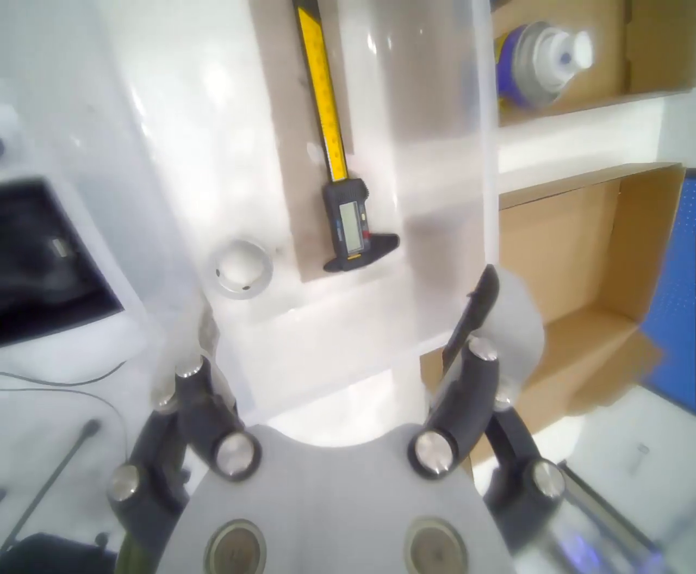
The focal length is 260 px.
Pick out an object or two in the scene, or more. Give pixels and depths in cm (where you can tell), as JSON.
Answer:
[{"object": "small metal ring", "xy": [242, 268]}, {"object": "spray can", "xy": [539, 64], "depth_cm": 11.7}, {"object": "caliper", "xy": [340, 179], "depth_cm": 20.1}, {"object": "clear plastic bin", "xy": [435, 136]}]

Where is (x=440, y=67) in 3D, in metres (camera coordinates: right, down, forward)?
(0.057, -0.119, 0.140)

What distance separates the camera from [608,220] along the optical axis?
1.062 ft

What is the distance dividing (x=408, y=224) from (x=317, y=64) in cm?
14.0

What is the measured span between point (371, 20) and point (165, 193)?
18.9cm

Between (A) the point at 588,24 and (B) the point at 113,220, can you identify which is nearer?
(B) the point at 113,220

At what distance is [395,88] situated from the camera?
7.22 inches

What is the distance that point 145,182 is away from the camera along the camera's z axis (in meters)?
0.175

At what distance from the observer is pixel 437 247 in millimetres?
208

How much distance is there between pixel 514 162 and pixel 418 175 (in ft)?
0.389

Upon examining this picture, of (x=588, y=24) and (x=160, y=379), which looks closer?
(x=160, y=379)

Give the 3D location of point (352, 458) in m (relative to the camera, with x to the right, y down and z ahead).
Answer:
(0.003, 0.040, 0.057)

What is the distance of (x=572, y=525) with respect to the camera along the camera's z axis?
8.575 feet

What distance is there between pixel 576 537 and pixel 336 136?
4731 mm

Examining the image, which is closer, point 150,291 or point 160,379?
point 160,379

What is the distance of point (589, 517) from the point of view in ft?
7.735

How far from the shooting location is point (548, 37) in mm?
113

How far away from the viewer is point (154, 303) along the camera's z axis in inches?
8.02
